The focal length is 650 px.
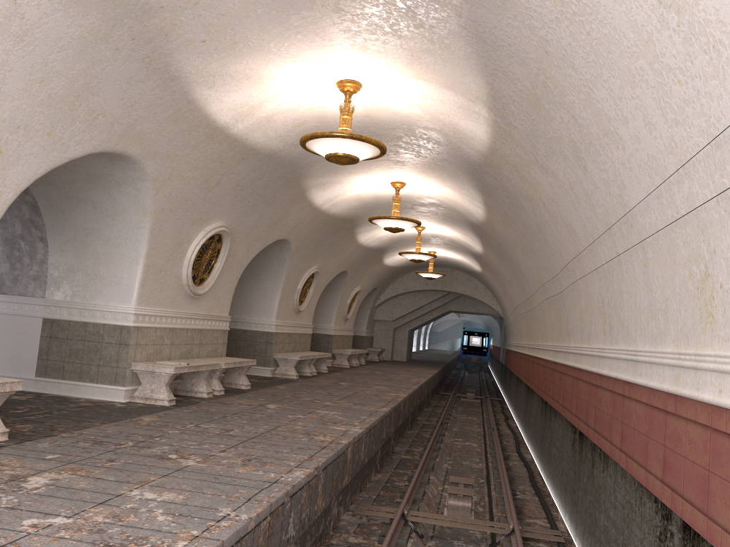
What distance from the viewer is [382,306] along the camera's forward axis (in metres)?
27.5

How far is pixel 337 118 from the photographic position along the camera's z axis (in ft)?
28.6

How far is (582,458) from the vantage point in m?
7.46

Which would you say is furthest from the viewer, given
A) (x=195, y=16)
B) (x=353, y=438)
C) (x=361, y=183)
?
(x=361, y=183)

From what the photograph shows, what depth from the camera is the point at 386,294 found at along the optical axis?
26660 millimetres

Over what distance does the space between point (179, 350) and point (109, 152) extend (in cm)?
385

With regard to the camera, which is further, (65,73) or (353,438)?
(353,438)

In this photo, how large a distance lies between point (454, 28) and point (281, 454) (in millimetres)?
3989

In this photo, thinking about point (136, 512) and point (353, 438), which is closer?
point (136, 512)

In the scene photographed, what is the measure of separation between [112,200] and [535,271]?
6.78 meters

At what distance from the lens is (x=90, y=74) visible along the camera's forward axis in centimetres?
579

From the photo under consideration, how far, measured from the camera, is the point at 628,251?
4.93 metres

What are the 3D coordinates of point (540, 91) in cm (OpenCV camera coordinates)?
(140, -146, 521)

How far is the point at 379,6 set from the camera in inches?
220

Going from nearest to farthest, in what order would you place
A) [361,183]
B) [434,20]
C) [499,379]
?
[434,20], [361,183], [499,379]

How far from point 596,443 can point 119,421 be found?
4839mm

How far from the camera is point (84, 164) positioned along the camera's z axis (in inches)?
299

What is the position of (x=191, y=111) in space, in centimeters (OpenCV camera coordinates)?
(-192, -181, 725)

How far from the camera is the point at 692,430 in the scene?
3.55 metres

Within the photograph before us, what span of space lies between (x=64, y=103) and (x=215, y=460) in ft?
11.2

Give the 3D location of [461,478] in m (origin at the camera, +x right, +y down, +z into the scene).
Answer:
(1.39, 2.97, 9.39)

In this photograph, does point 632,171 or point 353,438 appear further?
point 353,438

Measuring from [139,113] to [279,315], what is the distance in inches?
329
